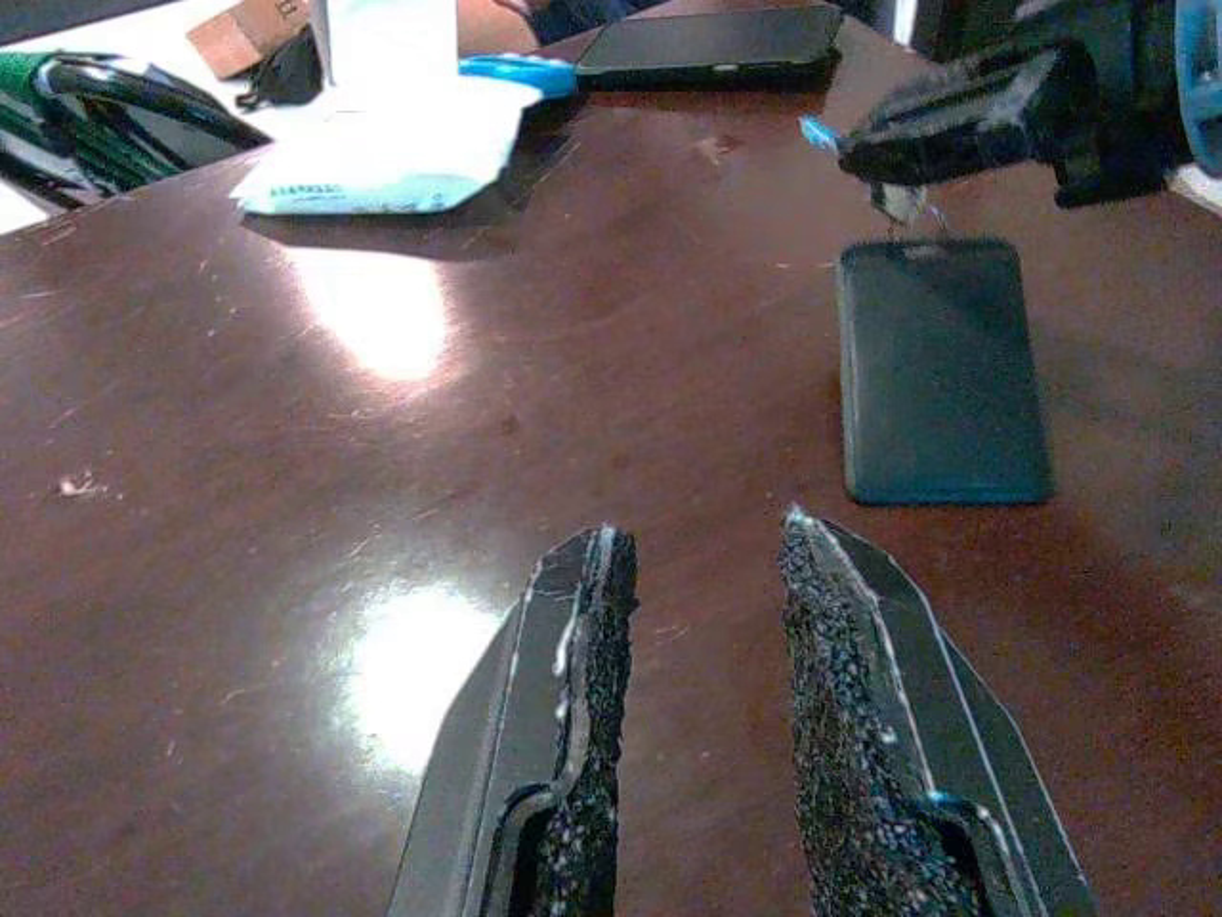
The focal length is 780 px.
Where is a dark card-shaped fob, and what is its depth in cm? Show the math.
Location: (942, 369)
Opposite edges: (841, 376), (1036, 368)
Size in the image = √((1036 − 841)² + (376 − 368)²) = 195 px
True size ≈ 6.4 cm
Depth = focal length × true size ÷ size in the image = 780 × 6.4 ÷ 195 = 25.6 cm
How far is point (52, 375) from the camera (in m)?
0.379
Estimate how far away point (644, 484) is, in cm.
27.9
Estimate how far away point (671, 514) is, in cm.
26.9
